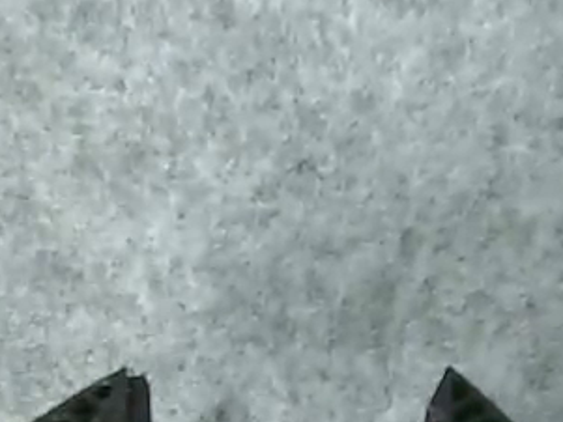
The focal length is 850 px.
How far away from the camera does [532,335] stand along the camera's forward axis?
13.9 cm

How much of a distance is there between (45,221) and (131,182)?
1.5cm

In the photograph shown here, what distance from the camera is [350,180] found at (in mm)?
134

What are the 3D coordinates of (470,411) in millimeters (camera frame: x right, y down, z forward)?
(26, 28, 118)

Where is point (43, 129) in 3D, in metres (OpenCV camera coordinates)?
(-0.037, -0.013, 0.131)

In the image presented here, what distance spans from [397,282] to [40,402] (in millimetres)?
62

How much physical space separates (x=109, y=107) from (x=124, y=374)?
4.1 centimetres

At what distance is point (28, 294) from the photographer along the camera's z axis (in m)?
0.135

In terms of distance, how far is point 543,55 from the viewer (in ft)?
0.437

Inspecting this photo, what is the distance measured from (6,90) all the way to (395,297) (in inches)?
2.72

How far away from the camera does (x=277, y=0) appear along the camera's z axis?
0.427 ft

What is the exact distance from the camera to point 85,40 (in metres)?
0.129

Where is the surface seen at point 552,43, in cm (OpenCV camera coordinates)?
(4.0, -2.4, 13.3)

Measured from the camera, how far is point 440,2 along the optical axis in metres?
0.131

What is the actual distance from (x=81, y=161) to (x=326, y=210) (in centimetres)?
3.9

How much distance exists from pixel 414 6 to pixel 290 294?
0.155 ft

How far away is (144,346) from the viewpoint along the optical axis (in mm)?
137

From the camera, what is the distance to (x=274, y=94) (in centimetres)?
13.2
